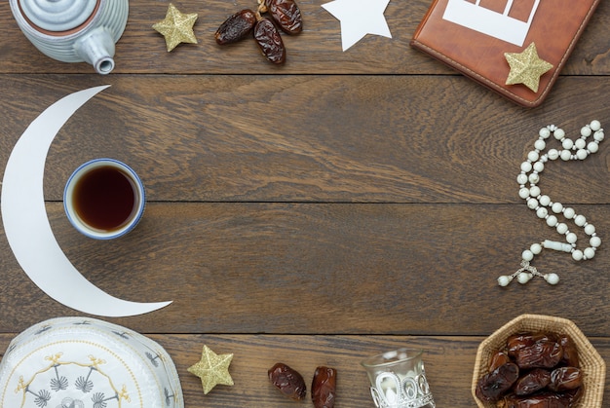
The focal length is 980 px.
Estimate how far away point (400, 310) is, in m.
0.981
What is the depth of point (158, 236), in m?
0.983
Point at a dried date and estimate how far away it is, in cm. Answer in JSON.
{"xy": [269, 41], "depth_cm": 97.4}
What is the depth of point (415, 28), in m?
0.988
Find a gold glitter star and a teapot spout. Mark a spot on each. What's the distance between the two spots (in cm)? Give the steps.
Gold glitter star: at (526, 67), depth ~ 95.6 cm
Teapot spout: at (97, 50), depth ~ 91.4 cm
Gap in the image plane ~ 40.8 cm
Depth gap = 95.6 - 91.4 = 4.2 cm
Straight-line distance = sqrt(gap in the image plane**2 + depth gap**2) = sqrt(40.8**2 + 4.2**2) = 41.0 cm
